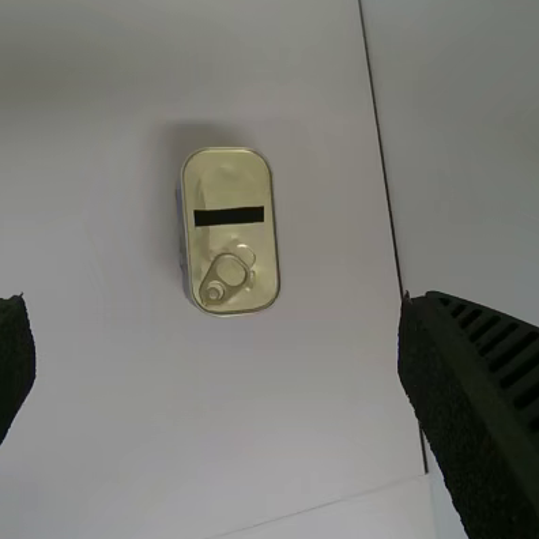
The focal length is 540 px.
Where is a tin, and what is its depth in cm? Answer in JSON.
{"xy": [230, 236], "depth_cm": 32.2}
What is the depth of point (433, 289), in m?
0.381
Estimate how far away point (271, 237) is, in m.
0.328
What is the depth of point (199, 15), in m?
0.368
